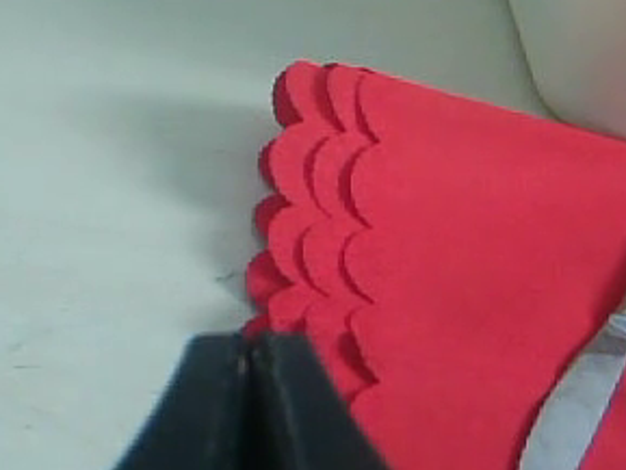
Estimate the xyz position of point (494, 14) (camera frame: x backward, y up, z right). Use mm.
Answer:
(-579, 120, 99)

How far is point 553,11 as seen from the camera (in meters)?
0.500

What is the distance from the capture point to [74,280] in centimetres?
37.5

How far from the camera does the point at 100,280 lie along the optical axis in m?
0.377

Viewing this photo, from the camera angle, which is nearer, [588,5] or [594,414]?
[594,414]

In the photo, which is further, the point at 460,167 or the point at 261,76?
the point at 261,76

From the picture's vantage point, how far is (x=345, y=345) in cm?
36.6

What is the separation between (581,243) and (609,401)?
80 mm

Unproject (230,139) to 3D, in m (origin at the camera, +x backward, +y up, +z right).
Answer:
(-0.454, 0.041, -0.035)

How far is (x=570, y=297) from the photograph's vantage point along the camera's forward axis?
41.1 centimetres

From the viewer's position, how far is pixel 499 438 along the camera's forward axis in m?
0.355

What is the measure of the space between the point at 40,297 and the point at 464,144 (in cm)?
18.3

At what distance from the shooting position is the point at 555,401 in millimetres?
371

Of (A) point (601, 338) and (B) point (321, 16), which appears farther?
(B) point (321, 16)

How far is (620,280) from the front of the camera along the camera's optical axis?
425mm

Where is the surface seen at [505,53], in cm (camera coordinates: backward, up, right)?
(-54.9, 9.4, 9.9)

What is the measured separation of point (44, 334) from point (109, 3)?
0.222m

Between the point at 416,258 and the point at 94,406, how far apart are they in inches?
5.32

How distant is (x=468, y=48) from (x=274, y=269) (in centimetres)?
21.2

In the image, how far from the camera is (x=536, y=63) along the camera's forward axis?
518 mm

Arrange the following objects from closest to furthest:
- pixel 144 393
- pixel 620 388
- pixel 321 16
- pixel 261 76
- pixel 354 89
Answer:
pixel 144 393
pixel 620 388
pixel 354 89
pixel 261 76
pixel 321 16

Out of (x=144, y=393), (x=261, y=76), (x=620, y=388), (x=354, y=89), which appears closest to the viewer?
(x=144, y=393)

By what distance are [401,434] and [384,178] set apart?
0.113 meters
